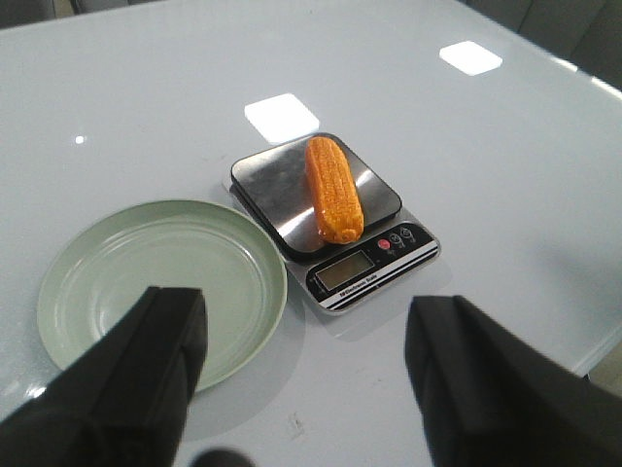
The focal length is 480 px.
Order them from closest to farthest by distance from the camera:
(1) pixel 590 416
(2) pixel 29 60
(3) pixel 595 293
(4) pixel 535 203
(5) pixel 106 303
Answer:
(1) pixel 590 416 < (5) pixel 106 303 < (3) pixel 595 293 < (4) pixel 535 203 < (2) pixel 29 60

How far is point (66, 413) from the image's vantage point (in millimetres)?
72

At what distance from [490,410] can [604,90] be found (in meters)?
0.838

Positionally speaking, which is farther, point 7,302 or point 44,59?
point 44,59

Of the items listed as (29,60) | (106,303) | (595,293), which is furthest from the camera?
(29,60)

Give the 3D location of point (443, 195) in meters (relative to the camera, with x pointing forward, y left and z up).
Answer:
(0.556, -0.154, 0.020)

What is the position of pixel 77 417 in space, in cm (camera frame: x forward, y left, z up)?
(7.1, 3.4, -3.0)

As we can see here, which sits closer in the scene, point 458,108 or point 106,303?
point 106,303

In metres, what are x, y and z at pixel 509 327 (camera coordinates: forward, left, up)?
(0.440, -0.182, -0.106)

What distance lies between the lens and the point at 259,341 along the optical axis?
0.375m

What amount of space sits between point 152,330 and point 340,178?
359mm

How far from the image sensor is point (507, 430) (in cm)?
7.5

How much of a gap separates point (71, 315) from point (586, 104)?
2.423 feet

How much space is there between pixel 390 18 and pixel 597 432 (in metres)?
0.892

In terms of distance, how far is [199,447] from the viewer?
0.345m

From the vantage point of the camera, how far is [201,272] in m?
0.436

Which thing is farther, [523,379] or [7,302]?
[7,302]

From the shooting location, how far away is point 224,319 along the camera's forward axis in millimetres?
406

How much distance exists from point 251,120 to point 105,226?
25.0 centimetres

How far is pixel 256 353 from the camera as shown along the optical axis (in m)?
0.363

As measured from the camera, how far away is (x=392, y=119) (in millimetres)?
652

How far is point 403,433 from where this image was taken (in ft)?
1.197
